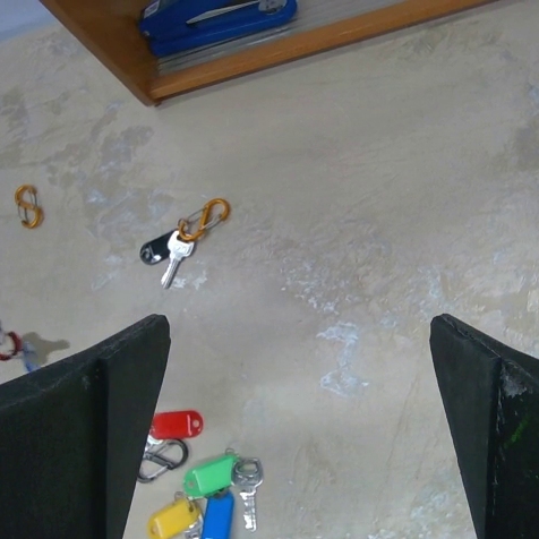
Sliding the blue stapler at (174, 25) over to the orange carabiner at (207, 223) would move it in the image in this vertical direction: down.
To be in the horizontal centre of the wrist-camera image, the blue stapler would need to be nudged to the right.
